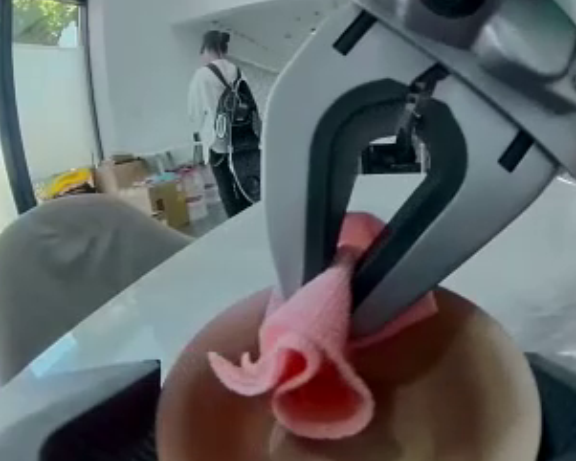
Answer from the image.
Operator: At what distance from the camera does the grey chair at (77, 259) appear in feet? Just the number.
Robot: 1.4
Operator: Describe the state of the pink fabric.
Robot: Crumpled and bunched up
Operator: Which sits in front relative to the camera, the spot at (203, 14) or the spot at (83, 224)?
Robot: spot at (83, 224)
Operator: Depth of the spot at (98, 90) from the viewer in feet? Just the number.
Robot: 9.1
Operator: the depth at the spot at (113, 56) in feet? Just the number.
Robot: 9.0
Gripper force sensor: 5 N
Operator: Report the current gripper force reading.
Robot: 5 N
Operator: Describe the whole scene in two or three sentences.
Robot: A gripper holds a piece of pink fabric over a round brownish bowl on a white table. A grey chair stands beside the table. In the background, a person wearing a black backpack stands near cardboard boxes and other items along a white wall.
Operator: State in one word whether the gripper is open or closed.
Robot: Closed
